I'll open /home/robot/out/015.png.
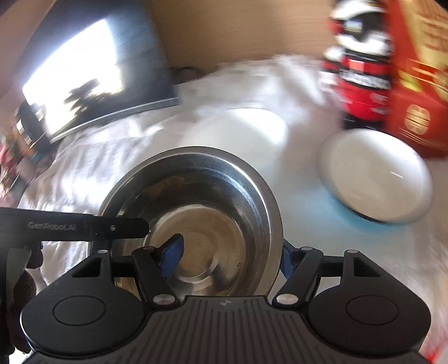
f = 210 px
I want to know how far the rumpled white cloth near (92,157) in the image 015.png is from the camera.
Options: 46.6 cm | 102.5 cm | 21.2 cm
46.6 cm
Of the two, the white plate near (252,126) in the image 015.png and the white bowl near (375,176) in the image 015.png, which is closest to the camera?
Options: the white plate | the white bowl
the white bowl
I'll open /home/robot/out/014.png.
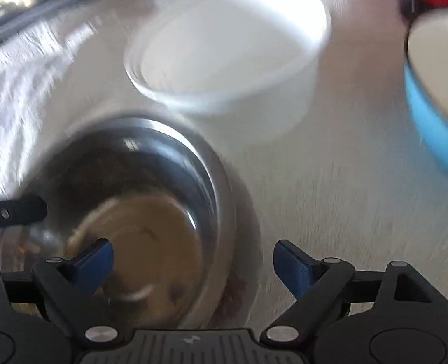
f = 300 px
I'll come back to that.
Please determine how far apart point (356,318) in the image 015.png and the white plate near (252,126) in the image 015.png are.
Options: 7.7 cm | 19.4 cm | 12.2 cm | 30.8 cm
30.8 cm
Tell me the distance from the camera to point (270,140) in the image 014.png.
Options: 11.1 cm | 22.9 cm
22.9 cm
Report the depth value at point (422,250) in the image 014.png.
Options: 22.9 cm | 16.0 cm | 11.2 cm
16.0 cm
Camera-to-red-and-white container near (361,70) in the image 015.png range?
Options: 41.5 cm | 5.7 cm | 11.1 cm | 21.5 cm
21.5 cm
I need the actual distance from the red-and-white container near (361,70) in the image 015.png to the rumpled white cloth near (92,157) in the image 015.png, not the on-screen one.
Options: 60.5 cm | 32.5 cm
60.5 cm
